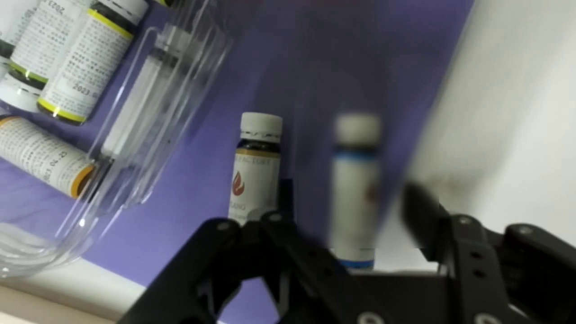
Estimate depth: point (136, 251). Use inches.

7.7 inches

Need depth of the flame-labelled bottle at (256, 171) from the camera. Use inches.

6.4 inches

Compared with point (322, 175), is the blue-banded bottle at (355, 193) closer to the camera?

yes

What depth does the camera see point (359, 139) at? Use inches.

6.3 inches

Checking: how far is point (172, 120) from the flame-labelled bottle at (256, 171)? Use inches.

2.1 inches

In three-dimensional space, how far apart are the blue-banded bottle at (355, 193) and point (136, 251)? Use inches.

5.2 inches

Where along the depth axis is point (248, 56), counting from the camera? Use inches.

7.2 inches

